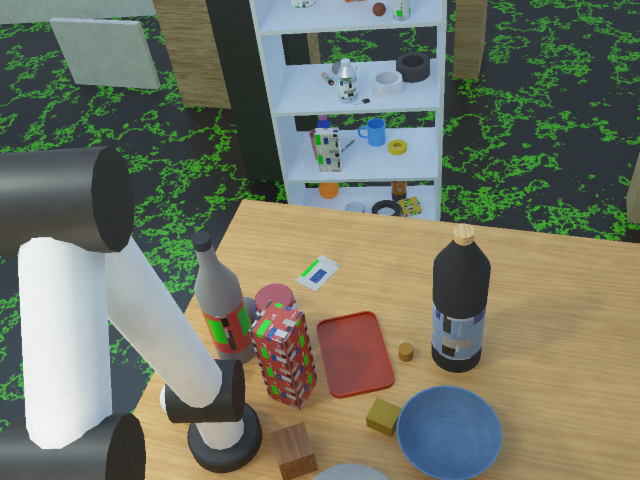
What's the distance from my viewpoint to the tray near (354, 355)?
The z-distance from the camera to the tray near (354, 355) is 1.21 m.
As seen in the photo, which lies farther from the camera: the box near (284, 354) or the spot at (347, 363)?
Out of the box near (284, 354) and the spot at (347, 363), the one further from the camera is the spot at (347, 363).
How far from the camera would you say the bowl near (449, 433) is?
The estimated depth of the bowl near (449, 433) from the camera is 1.09 m.
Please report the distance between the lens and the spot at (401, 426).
From where the picture was taken, the spot at (401, 426) is about 1.06 m away.
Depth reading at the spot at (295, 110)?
The camera's distance to the spot at (295, 110) comes out to 2.20 m.
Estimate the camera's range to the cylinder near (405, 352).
The range from the camera to the cylinder near (405, 352) is 1.18 m.
